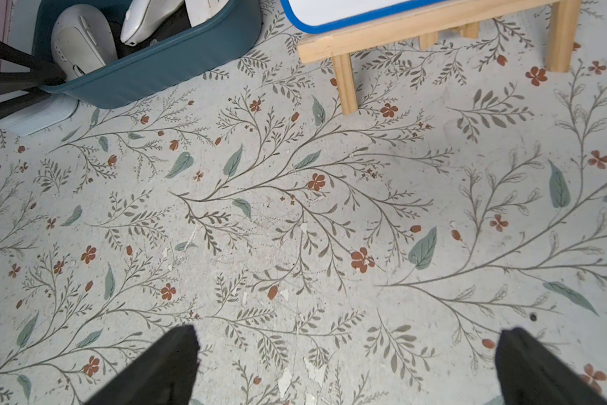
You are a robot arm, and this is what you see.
- How far apart are the jaw tips and the glossy white mouse seen at 83,50?
- 15.5 inches.
